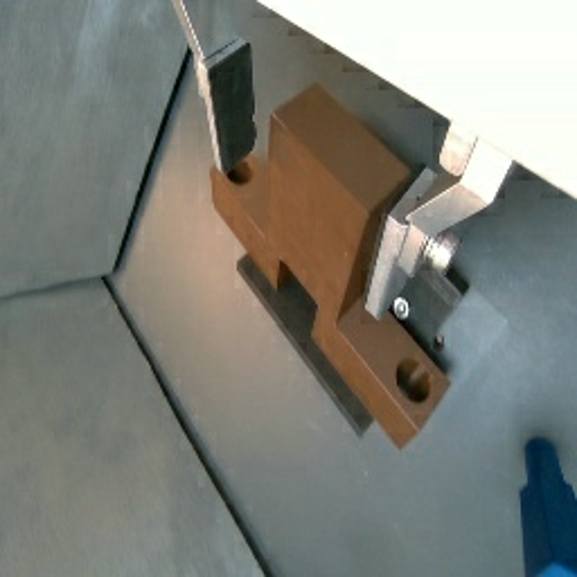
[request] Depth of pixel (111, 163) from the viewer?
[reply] Depth: 13.2 inches.
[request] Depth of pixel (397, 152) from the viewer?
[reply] Depth: 8.8 inches.
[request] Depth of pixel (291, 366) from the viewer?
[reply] Depth: 10.8 inches.
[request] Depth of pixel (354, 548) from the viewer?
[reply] Depth: 10.0 inches.
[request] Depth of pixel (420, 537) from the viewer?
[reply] Depth: 9.0 inches.
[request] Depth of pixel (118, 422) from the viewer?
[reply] Depth: 13.1 inches.
